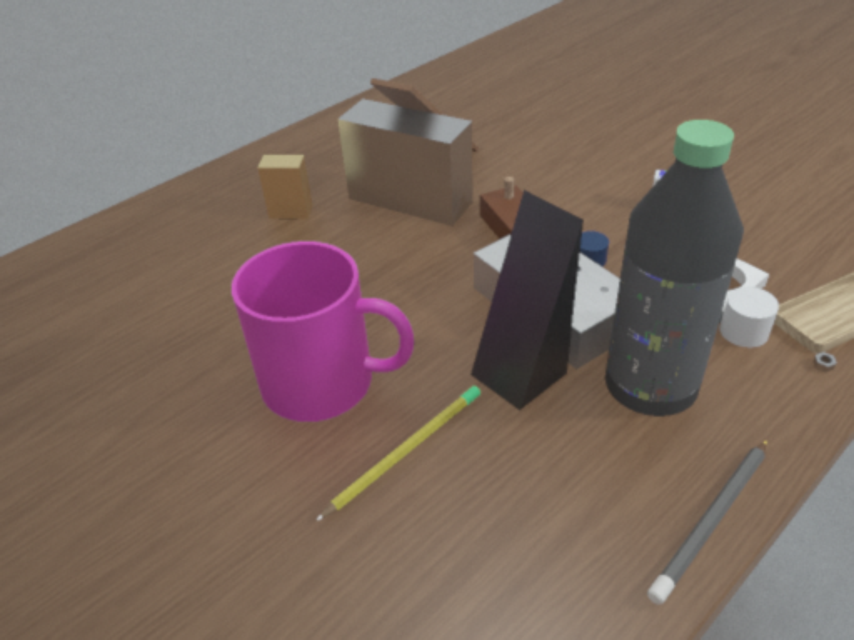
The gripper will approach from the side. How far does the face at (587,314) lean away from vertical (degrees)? 90
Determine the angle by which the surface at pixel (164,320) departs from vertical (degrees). 90
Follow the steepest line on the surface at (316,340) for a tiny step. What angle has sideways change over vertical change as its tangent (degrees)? 0
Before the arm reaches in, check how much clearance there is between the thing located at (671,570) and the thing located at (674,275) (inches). 2.0
